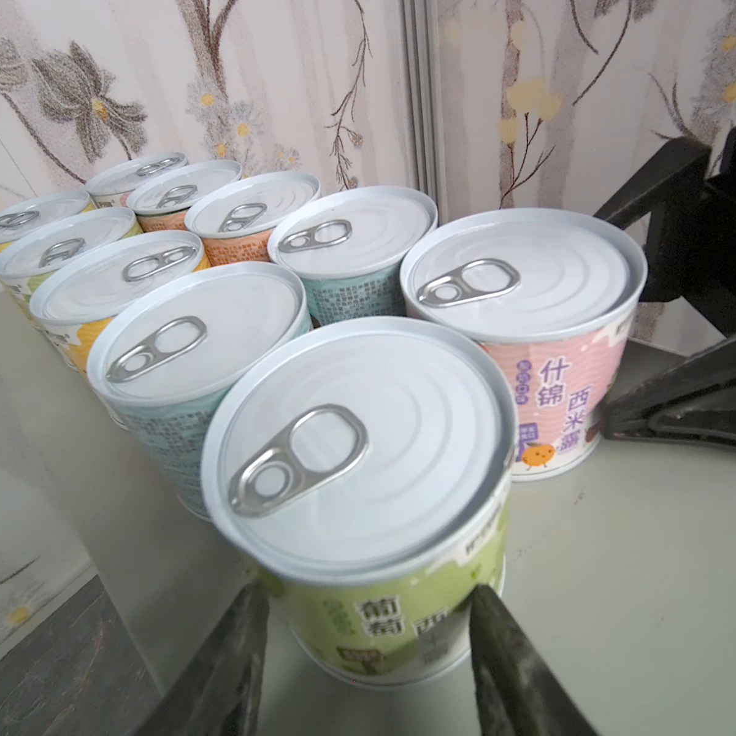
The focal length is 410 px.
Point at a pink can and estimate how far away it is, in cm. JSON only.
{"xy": [533, 279], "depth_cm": 13.0}
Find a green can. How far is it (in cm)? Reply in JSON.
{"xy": [361, 438], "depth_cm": 9.6}
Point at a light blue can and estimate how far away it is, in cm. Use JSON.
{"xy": [345, 241], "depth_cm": 17.3}
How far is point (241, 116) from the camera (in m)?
0.546
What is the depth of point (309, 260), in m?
0.166
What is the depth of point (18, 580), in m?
0.517
